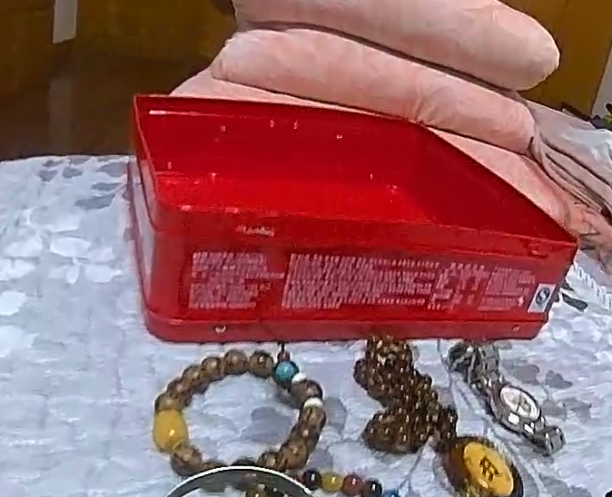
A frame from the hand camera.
Quick one: depth of the surface at column 180, row 112? Tell me briefly. Answer: Maybe 42.4 cm.
From where this photo was taken, how far away is the surface at column 379, row 67? Tell me briefly. Answer: Somewhere near 100.3 cm.
the surface at column 360, row 421 or the surface at column 528, row 10 nearer to camera
Tell me briefly. Answer: Pretty sure it's the surface at column 360, row 421.
What's the distance from my viewpoint to the surface at column 99, row 62? Tell me briefly. Answer: 341.6 cm.
which is deeper the surface at column 317, row 374 or the surface at column 13, row 56
Tell me briefly. Answer: The surface at column 13, row 56 is the more distant one.
For the log: distance between the surface at column 13, row 56 and the surface at column 379, row 67? Tell me briefly. Answer: 195.1 cm
